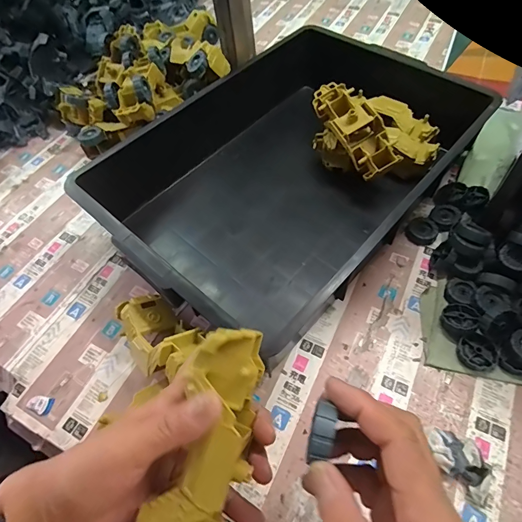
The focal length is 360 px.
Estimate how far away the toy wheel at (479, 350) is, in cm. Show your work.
Endpoints: (455, 352), (497, 352)
Actual size ~ 4.6 cm
Size in the image = 497 - 455 = 42 px
Distance from the camera = focal length * actual size / size in the image = 360 * 4.6 / 42 = 39.4 cm
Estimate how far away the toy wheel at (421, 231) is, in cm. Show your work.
Endpoints: (404, 231), (438, 231)
Actual size ~ 4.7 cm
Size in the image = 438 - 404 = 34 px
Distance from the camera = focal length * actual size / size in the image = 360 * 4.7 / 34 = 49.8 cm
